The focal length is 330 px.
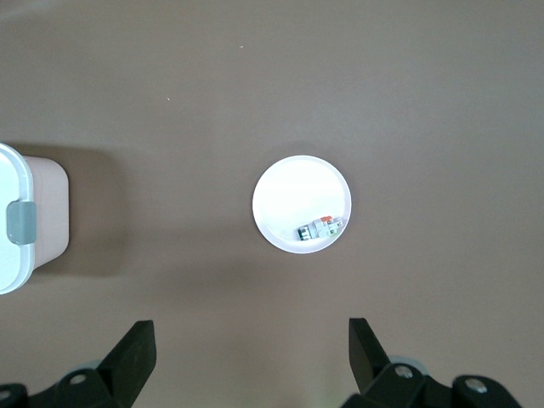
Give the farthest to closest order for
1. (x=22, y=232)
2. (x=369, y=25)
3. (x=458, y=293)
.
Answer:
(x=458, y=293), (x=369, y=25), (x=22, y=232)

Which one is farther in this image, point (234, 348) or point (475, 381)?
point (234, 348)

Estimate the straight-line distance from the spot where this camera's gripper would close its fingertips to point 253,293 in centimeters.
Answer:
50.4

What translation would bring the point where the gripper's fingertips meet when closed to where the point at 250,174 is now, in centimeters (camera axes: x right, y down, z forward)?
(-3.4, -11.8, 46.6)

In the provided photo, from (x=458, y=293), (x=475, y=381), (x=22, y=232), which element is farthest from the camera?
(x=458, y=293)

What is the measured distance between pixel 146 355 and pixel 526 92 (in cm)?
74.7

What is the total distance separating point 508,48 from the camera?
59.4 cm

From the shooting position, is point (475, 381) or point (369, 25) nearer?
point (475, 381)

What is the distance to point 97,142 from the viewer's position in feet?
2.066

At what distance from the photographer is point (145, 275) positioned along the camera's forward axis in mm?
655

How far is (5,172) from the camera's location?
1.580 feet

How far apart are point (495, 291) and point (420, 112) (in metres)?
0.381

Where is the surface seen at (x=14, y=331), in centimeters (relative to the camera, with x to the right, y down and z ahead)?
(-53.7, 26.2, 67.4)

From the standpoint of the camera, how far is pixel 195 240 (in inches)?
25.40

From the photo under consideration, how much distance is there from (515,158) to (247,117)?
510mm

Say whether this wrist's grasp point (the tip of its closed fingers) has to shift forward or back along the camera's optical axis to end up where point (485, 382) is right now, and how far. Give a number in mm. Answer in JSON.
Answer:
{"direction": "back", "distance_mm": 69}

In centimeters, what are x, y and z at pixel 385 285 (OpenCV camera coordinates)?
(21.9, 15.7, 64.5)

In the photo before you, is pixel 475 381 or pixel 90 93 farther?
pixel 90 93

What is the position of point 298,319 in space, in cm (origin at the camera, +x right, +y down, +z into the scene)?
(5.0, 22.8, 65.7)

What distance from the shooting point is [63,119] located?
2.055 ft

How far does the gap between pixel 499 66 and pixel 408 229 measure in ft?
1.114

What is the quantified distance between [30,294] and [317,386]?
61.7 cm

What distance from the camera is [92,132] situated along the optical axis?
62.8cm

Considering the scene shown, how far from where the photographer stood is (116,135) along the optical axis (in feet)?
2.059

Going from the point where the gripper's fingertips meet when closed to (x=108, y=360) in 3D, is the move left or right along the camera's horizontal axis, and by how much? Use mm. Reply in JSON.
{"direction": "left", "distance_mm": 48}

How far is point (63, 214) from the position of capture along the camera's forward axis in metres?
0.609

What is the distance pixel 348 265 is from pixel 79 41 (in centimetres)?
66.6
